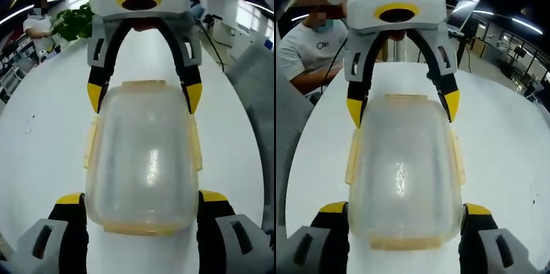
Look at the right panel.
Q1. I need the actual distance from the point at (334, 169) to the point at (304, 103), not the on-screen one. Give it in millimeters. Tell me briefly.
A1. I get 219 mm.

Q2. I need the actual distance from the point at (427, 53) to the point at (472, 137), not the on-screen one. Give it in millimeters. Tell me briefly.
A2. I get 189 mm.

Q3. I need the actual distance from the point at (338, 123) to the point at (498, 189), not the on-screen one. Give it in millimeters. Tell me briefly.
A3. I get 357 mm.

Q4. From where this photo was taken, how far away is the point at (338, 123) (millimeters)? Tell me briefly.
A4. Estimated at 217 mm.

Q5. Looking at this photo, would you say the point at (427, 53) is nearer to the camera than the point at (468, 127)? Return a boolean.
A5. True

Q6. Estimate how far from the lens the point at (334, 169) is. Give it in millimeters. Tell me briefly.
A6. The camera is 167 mm from the point at (334, 169).

